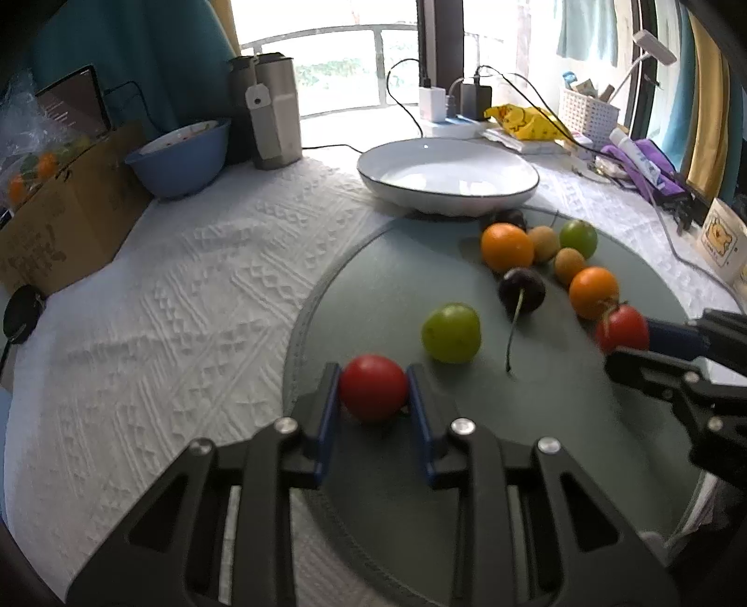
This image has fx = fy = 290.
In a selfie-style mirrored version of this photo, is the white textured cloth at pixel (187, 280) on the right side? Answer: Yes.
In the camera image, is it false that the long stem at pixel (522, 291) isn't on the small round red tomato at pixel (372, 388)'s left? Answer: No.
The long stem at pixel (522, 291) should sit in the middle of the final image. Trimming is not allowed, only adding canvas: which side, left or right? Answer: Right.
